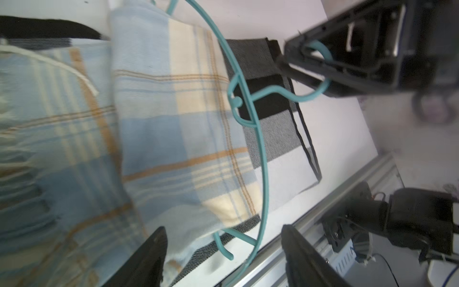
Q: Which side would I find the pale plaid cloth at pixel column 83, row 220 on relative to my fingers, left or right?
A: Confirmed: left.
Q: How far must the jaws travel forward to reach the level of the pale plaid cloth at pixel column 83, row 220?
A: Roughly 4.3 centimetres.
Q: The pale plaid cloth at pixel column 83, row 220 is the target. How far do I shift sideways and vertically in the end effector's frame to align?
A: It's 13.7 centimetres to the left and 4.5 centimetres down.
